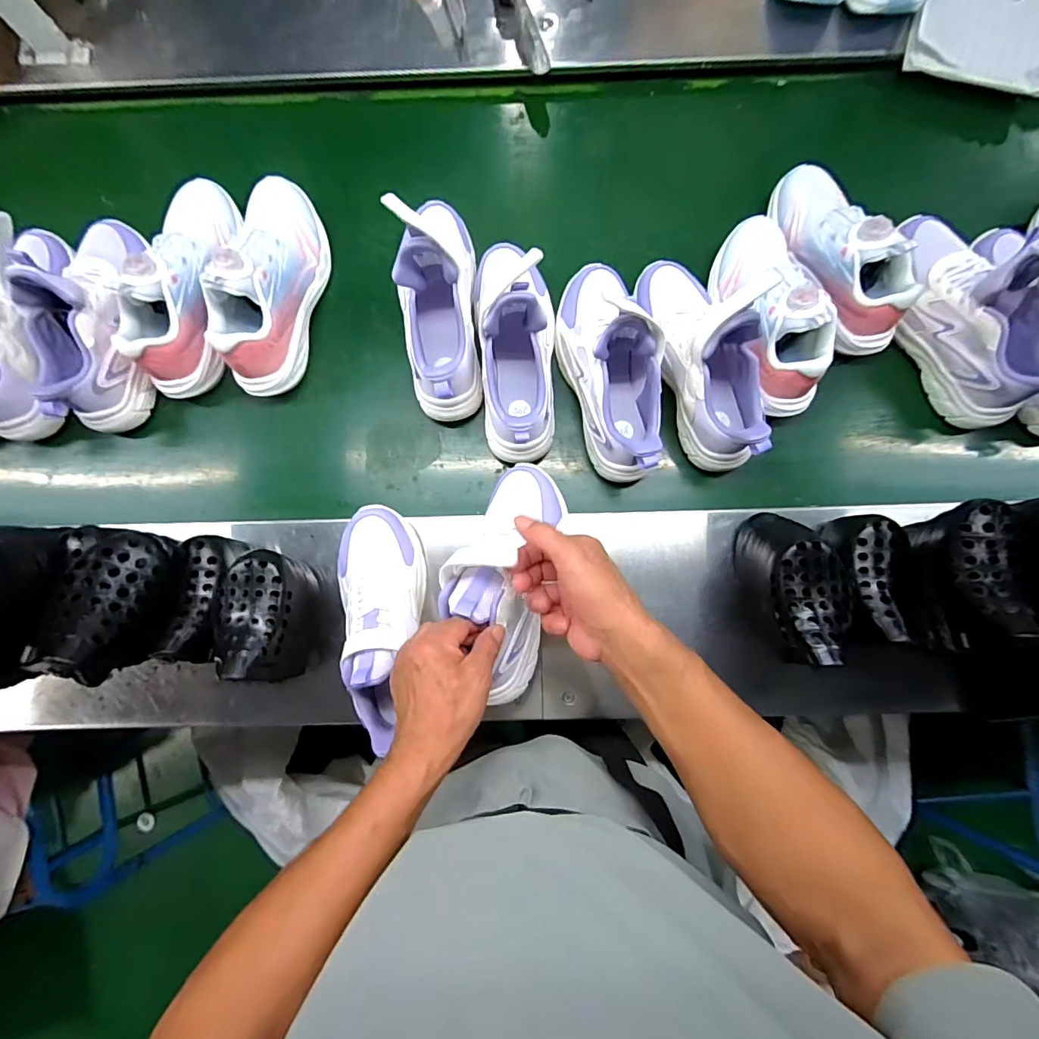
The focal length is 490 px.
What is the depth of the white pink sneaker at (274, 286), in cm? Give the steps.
Opposite edges: (293, 182), (241, 389)
Real span across the line of sight ≈ 24.7 cm
Span in the image = √((293 − 241)² + (389 − 182)²) = 213 px
Depth = focal length × real span ÷ span in the image = 490 × 24.7 ÷ 213 = 56.8 cm
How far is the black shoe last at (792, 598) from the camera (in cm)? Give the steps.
Opposite edges: (744, 520), (842, 665)
Real span across the line of sight ≈ 17.7 cm
Span in the image = √((842 − 744)² + (665 − 520)²) = 175 px
Depth = focal length × real span ÷ span in the image = 490 × 17.7 ÷ 175 = 49.6 cm
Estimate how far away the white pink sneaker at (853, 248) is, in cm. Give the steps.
Opposite edges: (797, 165), (887, 347)
Real span across the line of sight ≈ 23.4 cm
Span in the image = √((887 − 797)² + (347 − 165)²) = 203 px
Depth = focal length × real span ÷ span in the image = 490 × 23.4 ÷ 203 = 56.5 cm
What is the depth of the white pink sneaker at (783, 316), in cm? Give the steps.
Opposite edges: (733, 228), (813, 398)
Real span across the line of sight ≈ 21.7 cm
Span in the image = √((813 − 733)² + (398 − 228)²) = 188 px
Depth = focal length × real span ÷ span in the image = 490 × 21.7 ÷ 188 = 56.6 cm
